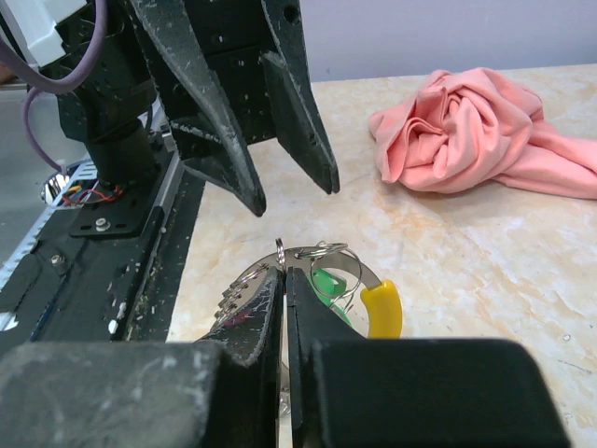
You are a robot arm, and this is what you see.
<question>So how far away from us is the surface at [349, 67] in this picture? Use centimeters. Round it.</question>
<answer>65 cm</answer>
<question>Judge whether the surface at [517, 76] lies more than 30 cm away from the camera.</question>
<answer>Yes</answer>
<question>Estimate the depth separation of the surface at [579, 149] relative to the surface at [214, 140]. Use centimeters. Round it.</question>
<answer>19 cm</answer>
<question>Tell me the distance between the camera and the surface at [129, 95]. Use centimeters. Round it.</question>
<answer>31 cm</answer>
<question>What's the distance to the surface at [498, 229] from the camera position? Use centimeters. Round it.</question>
<answer>34 cm</answer>
<question>Tell me the distance from the viewpoint to the surface at [548, 196]. Use centimeters. Round it.</question>
<answer>37 cm</answer>
